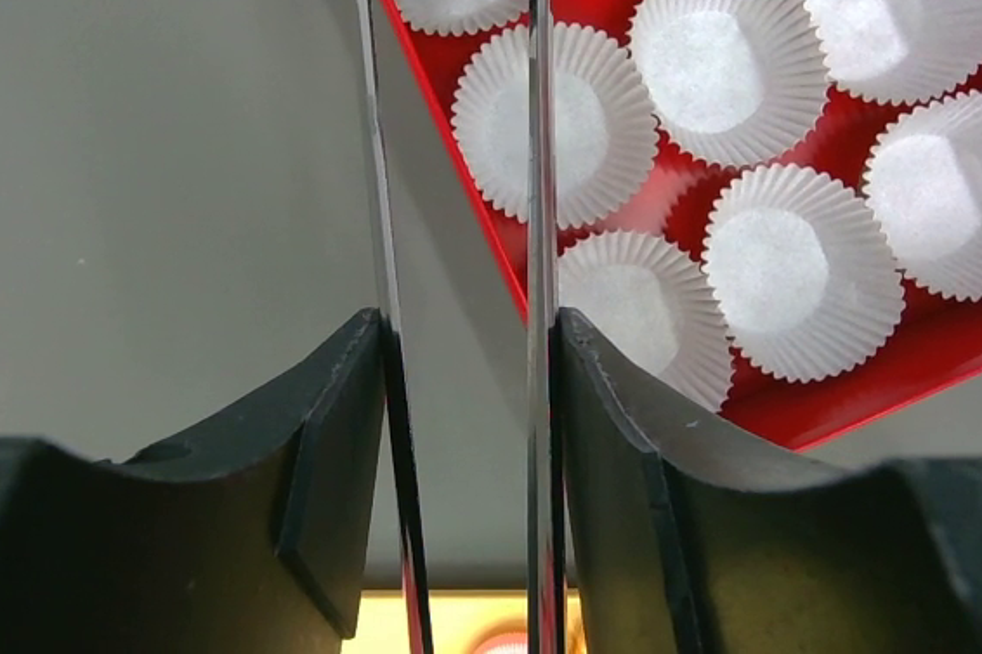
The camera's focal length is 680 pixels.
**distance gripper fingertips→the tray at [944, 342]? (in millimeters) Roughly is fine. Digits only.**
184

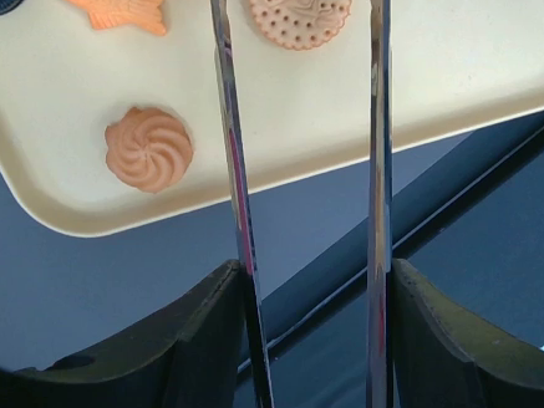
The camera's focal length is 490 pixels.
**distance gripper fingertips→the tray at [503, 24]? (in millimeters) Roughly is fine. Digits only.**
173

